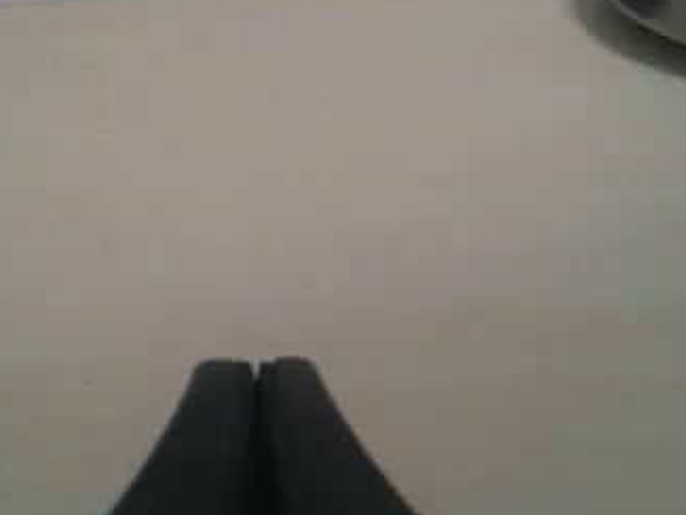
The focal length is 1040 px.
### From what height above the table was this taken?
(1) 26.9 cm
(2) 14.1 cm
1

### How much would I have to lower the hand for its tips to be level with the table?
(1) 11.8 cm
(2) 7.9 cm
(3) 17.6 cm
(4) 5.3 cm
3

